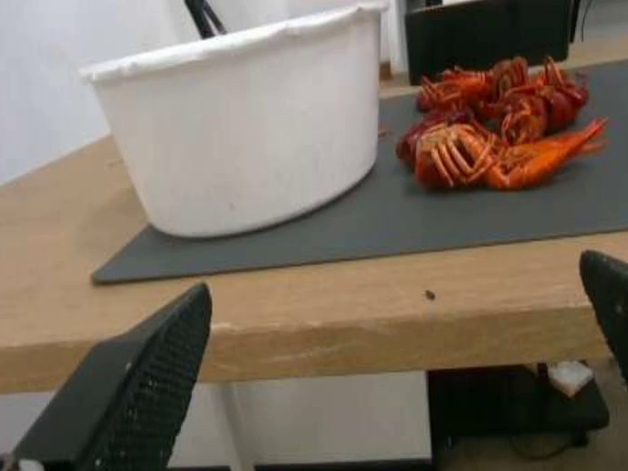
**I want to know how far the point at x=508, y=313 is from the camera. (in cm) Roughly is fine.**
I'd say 19 cm.

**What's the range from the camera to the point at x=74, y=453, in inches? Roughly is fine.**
Around 3 in.

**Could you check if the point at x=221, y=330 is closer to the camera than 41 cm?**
yep

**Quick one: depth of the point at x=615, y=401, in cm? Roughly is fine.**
Estimated at 112 cm.

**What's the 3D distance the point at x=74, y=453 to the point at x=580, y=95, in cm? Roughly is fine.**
Around 40 cm.

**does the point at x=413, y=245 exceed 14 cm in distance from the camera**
yep

